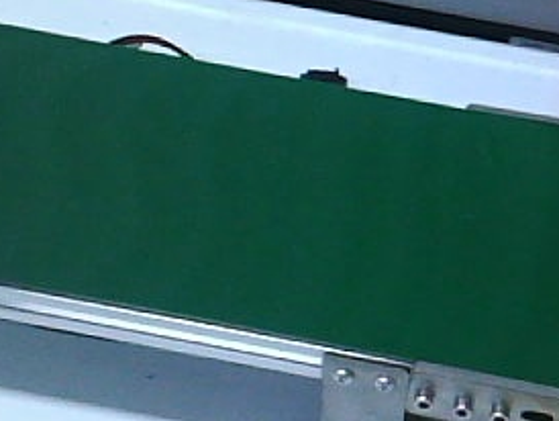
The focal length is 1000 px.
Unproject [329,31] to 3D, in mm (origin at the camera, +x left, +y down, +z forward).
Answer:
(-31, -109, 621)

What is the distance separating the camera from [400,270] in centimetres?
39.5

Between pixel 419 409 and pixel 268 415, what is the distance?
0.083 meters

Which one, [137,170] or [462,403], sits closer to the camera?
[462,403]

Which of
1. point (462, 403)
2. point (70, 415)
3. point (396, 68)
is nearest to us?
point (462, 403)

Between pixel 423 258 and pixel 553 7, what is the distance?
0.869ft

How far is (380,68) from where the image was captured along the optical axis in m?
0.596

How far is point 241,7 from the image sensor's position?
0.636m

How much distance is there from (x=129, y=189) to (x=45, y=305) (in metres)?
0.063

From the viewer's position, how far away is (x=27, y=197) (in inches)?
16.71

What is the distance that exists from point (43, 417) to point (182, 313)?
0.094m

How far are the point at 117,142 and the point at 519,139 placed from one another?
0.177 m

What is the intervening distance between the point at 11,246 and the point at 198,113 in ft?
0.342

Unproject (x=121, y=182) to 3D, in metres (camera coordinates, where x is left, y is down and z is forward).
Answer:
(0.065, -0.011, 0.430)

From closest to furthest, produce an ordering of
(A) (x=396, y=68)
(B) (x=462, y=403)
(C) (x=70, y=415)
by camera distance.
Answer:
(B) (x=462, y=403) < (C) (x=70, y=415) < (A) (x=396, y=68)

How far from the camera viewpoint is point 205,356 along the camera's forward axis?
0.385 m

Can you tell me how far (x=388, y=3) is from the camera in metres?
0.629

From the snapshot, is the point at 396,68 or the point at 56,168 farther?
the point at 396,68

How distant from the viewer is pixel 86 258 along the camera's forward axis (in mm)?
401

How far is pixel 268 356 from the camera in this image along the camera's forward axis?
0.377m

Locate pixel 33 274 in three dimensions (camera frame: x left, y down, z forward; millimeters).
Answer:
(92, 25, 395)

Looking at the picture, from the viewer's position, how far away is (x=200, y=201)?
42.2cm

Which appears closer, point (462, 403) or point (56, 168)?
point (462, 403)
